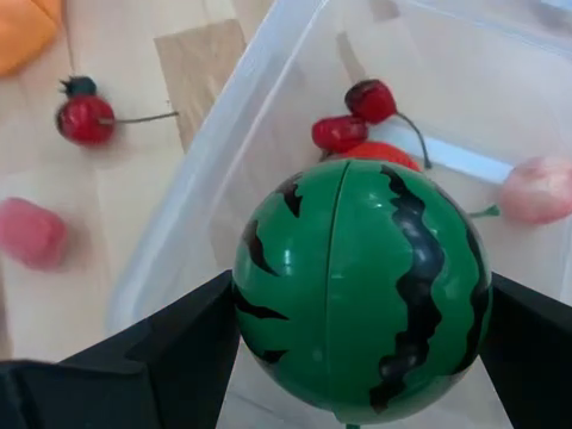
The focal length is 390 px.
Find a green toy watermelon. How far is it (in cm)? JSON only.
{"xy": [364, 291], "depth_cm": 7.1}
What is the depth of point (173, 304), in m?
0.082
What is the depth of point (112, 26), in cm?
20.4
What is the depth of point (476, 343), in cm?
7.7
